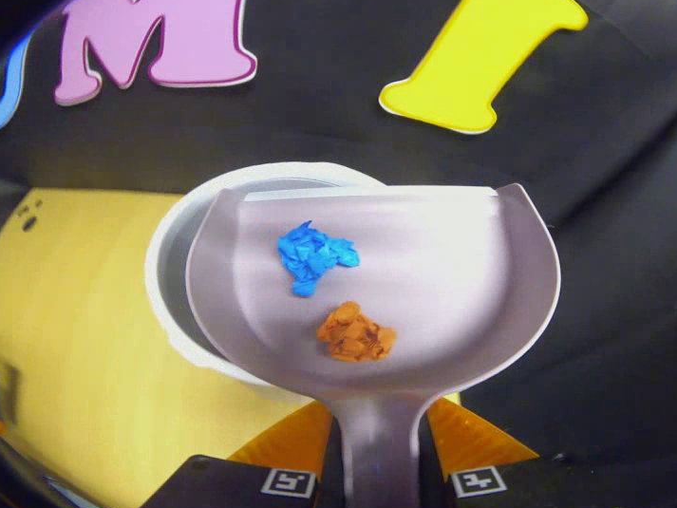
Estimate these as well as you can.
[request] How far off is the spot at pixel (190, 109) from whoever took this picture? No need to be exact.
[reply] 328 mm, roughly.
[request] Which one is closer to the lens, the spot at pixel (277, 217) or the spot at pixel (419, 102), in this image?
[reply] The closer one is the spot at pixel (277, 217).
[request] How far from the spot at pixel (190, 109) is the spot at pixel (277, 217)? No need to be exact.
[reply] 281 mm
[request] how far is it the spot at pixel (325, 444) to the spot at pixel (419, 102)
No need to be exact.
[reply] Best guess: 367 mm.
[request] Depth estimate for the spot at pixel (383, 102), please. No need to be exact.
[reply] 310 mm, roughly.
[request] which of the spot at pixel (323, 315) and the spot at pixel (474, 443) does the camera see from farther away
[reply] The farther one is the spot at pixel (323, 315).
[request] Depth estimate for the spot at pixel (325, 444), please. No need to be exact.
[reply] The camera is 88 mm from the spot at pixel (325, 444).
